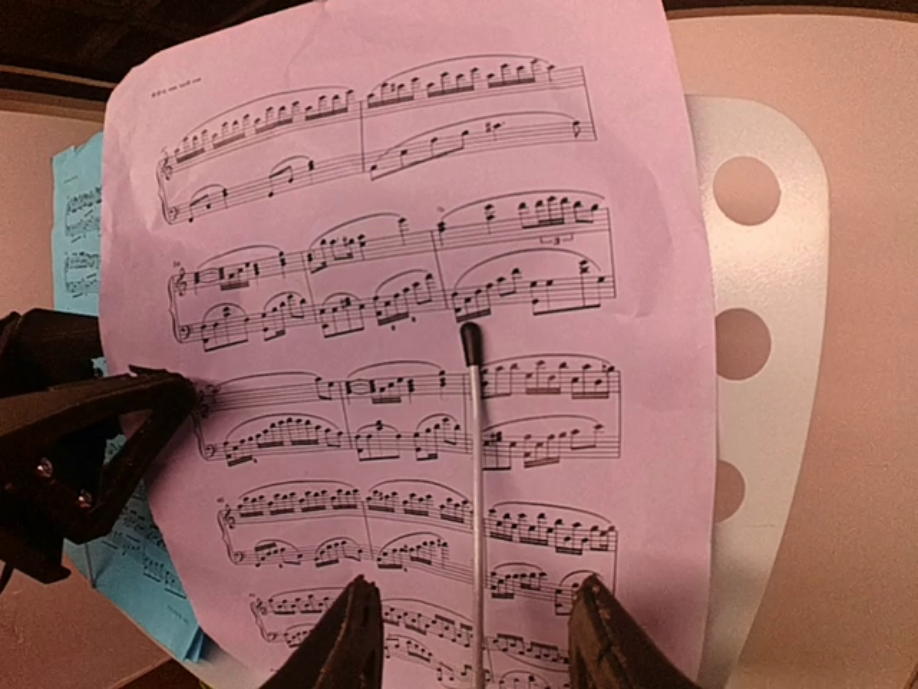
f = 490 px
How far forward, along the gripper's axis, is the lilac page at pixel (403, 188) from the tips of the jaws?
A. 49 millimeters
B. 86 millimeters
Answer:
B
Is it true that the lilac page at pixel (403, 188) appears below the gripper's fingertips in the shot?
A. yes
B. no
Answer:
B
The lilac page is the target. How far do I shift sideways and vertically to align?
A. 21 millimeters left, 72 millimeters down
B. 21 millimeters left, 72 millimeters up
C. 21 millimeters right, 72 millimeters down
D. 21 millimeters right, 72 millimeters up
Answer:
B
